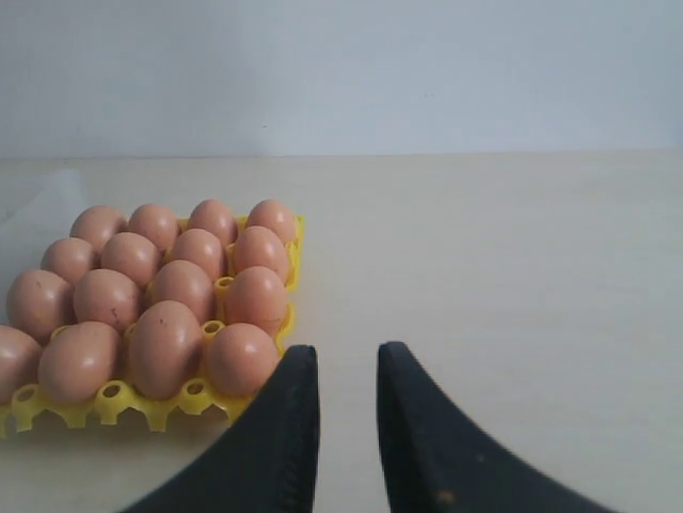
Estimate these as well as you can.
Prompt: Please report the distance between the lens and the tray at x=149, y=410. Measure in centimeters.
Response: 31 centimeters

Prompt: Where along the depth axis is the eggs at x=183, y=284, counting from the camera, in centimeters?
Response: 35 centimeters

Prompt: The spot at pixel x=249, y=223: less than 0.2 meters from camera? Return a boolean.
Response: false

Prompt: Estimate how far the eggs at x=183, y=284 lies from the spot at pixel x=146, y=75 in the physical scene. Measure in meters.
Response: 0.41 meters

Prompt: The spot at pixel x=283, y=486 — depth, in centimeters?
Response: 7 centimeters

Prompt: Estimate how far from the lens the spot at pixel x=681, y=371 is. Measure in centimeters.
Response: 37 centimeters

